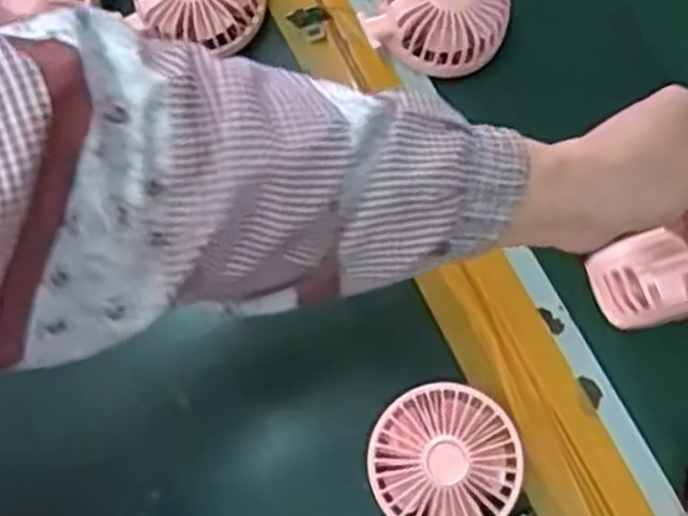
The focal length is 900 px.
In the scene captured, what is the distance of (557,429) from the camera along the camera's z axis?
56.3 centimetres

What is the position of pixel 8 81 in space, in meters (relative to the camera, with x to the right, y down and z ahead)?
(-0.097, -0.051, 0.260)

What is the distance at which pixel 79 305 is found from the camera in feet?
1.013

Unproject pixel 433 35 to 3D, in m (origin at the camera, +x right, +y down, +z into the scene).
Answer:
(0.061, -0.151, 0.595)

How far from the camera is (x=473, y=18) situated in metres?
0.591

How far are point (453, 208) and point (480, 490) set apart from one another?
23.7 centimetres

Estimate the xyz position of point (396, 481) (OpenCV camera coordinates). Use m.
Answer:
(0.030, 0.128, 0.526)

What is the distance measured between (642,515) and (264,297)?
1.029 ft

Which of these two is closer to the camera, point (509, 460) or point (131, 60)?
point (131, 60)

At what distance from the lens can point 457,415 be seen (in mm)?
538

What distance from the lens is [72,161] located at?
0.279 m

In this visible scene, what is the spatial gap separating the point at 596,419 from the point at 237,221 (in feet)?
1.063

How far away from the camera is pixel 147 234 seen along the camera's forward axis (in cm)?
31.6

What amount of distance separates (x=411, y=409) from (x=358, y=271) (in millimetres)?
213

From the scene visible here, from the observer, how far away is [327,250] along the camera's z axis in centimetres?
35.1

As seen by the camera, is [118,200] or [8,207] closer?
[8,207]

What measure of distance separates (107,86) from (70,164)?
36mm

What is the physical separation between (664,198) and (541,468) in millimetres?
238

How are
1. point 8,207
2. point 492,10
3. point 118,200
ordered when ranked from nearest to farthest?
point 8,207 < point 118,200 < point 492,10

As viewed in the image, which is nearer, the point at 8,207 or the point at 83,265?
the point at 8,207

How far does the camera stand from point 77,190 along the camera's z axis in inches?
11.10

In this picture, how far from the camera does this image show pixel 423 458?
525 mm

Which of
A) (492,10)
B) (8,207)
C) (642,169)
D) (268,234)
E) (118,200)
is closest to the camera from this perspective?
(8,207)
